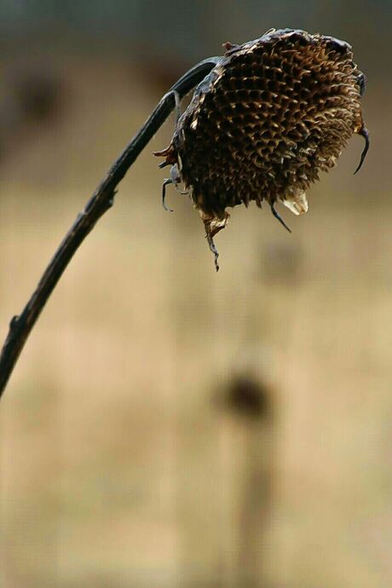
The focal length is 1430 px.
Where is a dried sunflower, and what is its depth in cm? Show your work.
Position in the image: (266, 124)
Endpoints: (164, 204), (349, 46)
Apparent size = sqrt((349 - 164)^2 + (204 - 46)^2) = 243 px
Real size: about 16.0 cm
Depth = focal length * real size / apparent size = 1430 * 16.0 / 243 = 94.2 cm
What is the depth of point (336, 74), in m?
0.932
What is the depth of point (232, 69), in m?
0.921
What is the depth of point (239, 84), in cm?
92.8
